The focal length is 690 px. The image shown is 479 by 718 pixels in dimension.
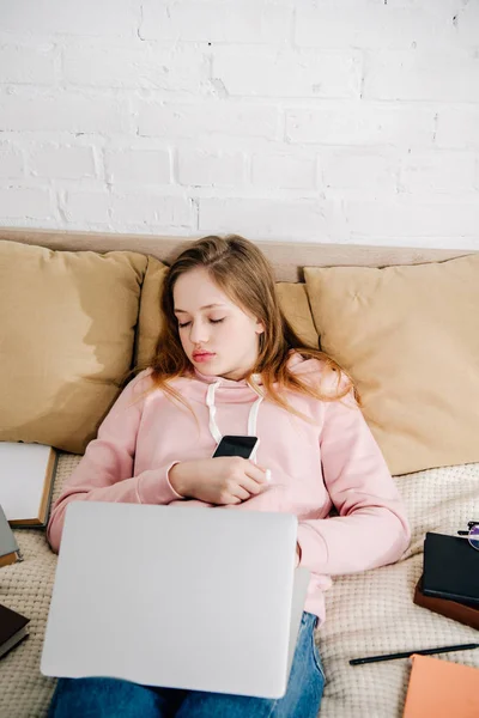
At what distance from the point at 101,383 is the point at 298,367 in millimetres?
414

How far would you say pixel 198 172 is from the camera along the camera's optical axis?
1570 millimetres

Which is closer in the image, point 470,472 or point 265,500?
point 265,500

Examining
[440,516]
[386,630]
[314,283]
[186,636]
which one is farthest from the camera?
[314,283]

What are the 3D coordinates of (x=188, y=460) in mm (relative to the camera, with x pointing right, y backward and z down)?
(-88, -1199, 176)

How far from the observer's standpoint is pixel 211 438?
122 centimetres

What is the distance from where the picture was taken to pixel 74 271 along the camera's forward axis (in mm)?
1479

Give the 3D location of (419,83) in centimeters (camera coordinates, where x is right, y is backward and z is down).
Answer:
(39, -148, -59)

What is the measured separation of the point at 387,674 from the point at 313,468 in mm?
364

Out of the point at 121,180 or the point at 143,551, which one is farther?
the point at 121,180

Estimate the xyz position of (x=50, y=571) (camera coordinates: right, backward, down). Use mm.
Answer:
(-306, -1120, 344)

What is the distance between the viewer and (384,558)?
1.15 meters

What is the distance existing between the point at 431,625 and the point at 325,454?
0.34m

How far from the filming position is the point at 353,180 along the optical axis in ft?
5.13

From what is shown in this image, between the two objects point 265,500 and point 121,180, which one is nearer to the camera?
point 265,500

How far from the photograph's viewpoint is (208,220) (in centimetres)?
162

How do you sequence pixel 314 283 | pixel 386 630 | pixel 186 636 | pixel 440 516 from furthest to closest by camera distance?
pixel 314 283 > pixel 440 516 > pixel 386 630 > pixel 186 636

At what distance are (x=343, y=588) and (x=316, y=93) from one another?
3.32ft

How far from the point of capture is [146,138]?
1.54m

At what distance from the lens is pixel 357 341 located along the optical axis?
141cm

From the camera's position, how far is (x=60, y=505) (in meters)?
1.18

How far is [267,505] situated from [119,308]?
1.97ft

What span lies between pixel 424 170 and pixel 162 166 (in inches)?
23.3
